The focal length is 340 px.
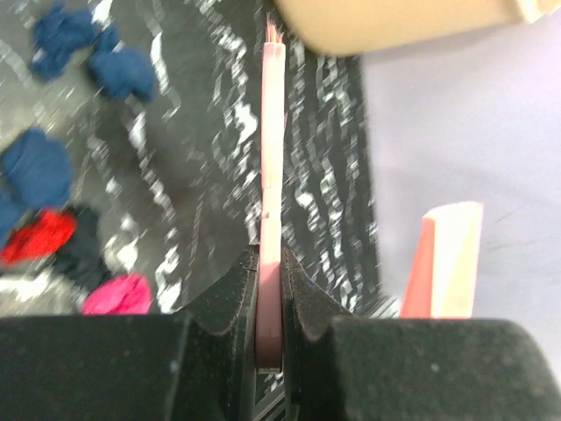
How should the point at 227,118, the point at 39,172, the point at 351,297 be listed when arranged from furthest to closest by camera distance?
the point at 351,297 → the point at 227,118 → the point at 39,172

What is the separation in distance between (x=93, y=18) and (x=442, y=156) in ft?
1.565

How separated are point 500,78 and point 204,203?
1.349 ft

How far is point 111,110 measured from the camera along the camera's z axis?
284 mm

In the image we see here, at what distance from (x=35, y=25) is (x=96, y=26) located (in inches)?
1.68

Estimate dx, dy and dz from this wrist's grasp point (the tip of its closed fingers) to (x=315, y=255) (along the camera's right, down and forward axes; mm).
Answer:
(61, 43, 349)

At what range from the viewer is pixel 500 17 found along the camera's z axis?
325mm

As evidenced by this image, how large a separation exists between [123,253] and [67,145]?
99mm

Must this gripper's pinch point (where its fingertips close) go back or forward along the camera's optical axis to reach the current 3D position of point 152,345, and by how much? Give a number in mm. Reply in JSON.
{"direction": "back", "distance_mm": 117}

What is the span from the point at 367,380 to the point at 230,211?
35.6 cm

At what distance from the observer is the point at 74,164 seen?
0.268 m

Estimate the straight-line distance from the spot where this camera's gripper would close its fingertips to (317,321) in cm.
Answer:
7.8

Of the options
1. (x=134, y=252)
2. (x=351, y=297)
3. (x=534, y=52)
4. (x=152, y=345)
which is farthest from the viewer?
(x=351, y=297)

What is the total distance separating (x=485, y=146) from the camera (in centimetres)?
47.8

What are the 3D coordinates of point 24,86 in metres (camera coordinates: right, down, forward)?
(-0.177, -0.090, 0.241)

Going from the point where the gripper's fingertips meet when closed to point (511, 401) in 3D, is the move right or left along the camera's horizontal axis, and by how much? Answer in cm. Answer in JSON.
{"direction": "right", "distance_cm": 2.2}

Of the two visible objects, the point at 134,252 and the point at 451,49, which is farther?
the point at 451,49

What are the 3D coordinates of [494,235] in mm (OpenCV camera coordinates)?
(330, 33, 507)

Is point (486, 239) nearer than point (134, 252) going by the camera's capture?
No

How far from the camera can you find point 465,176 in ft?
1.668

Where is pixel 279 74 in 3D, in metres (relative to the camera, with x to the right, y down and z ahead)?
(0.002, -0.062, 0.152)

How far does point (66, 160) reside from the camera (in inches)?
9.75

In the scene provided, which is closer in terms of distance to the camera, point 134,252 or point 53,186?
point 53,186

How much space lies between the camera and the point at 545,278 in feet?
1.581

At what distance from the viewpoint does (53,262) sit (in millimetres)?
263

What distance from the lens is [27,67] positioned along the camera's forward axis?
241 millimetres

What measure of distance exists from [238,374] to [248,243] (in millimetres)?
336
